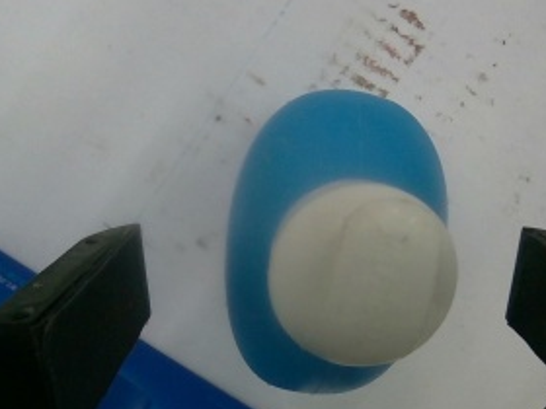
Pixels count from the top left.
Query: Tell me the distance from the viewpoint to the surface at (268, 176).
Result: approximately 0.092 m
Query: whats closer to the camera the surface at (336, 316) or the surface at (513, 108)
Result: the surface at (336, 316)
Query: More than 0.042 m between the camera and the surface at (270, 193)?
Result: yes
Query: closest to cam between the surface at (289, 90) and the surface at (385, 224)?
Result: the surface at (385, 224)
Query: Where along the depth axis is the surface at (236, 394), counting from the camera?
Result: approximately 0.280 m
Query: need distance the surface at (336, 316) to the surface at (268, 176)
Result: approximately 0.036 m
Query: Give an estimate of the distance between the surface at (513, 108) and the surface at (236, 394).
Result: approximately 0.257 m
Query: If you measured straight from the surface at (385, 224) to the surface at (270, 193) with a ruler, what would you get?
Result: approximately 0.031 m
